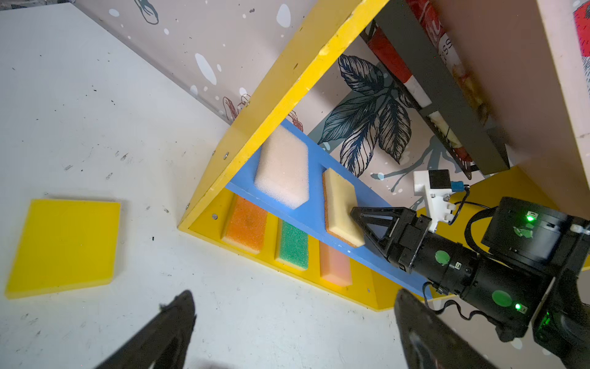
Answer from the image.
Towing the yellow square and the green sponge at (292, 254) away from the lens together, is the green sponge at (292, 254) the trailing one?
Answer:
no
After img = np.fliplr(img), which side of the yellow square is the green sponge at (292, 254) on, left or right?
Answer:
left
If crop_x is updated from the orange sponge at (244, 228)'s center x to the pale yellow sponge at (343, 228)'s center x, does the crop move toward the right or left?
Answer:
right
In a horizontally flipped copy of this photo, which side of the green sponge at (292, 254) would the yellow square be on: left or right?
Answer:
right
